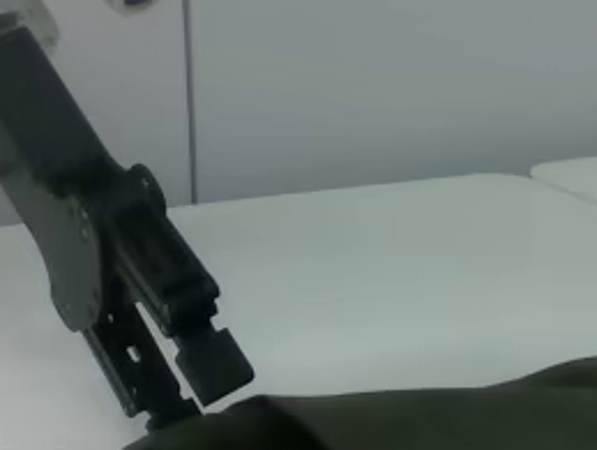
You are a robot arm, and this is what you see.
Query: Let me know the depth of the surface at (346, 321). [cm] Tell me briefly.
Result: 63.8 centimeters, roughly.
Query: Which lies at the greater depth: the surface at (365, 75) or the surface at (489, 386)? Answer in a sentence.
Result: It would be the surface at (365, 75).
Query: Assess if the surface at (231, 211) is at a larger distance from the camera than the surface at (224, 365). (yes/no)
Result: yes
